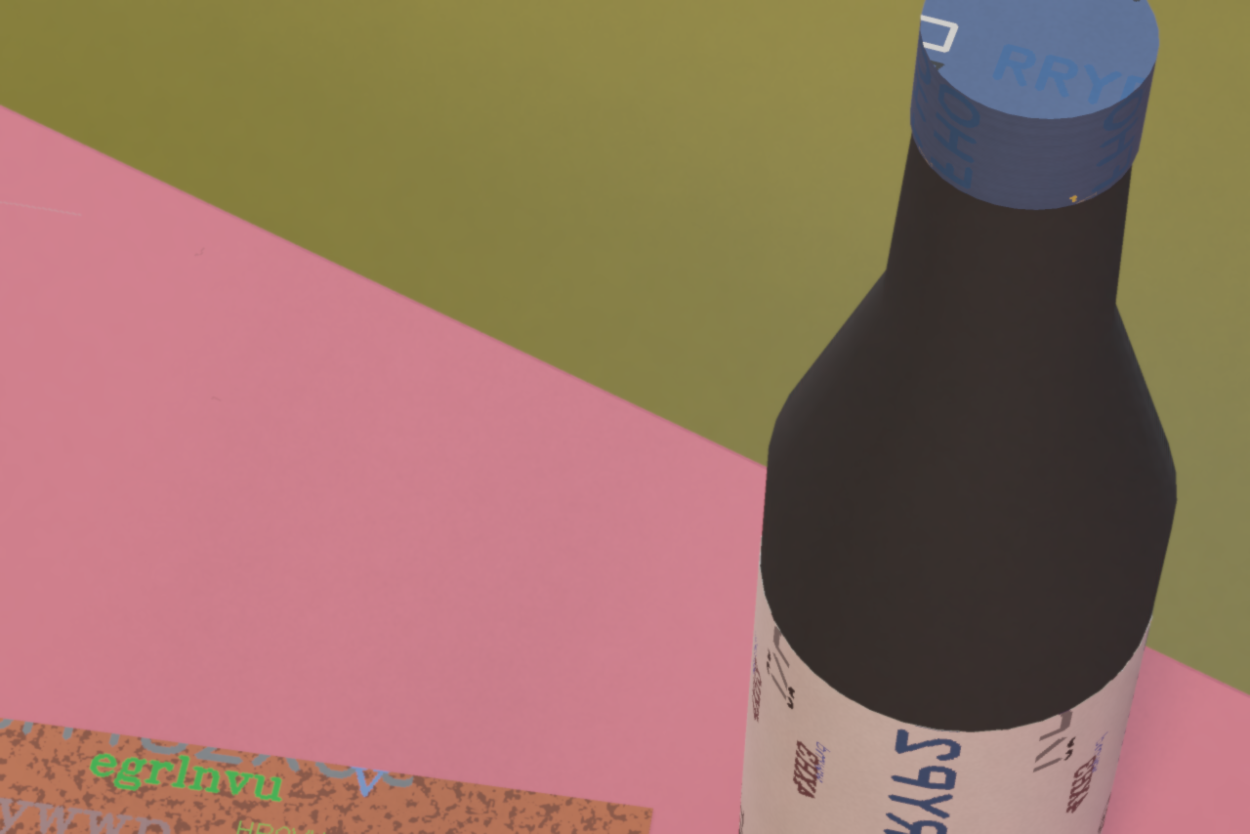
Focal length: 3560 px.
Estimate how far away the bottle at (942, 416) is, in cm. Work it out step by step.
Actual span ≈ 5.5 cm
Edges: (784, 404), (1164, 434)
Span in pixels = sqrt((1164 - 784)^2 + (434 - 404)^2) = 381 px
Distance = focal length * actual span / span in pixels = 3560 * 5.5 / 381 = 51.4 cm
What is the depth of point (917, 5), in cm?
164.6
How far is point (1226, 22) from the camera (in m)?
1.64
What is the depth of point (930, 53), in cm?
44.5
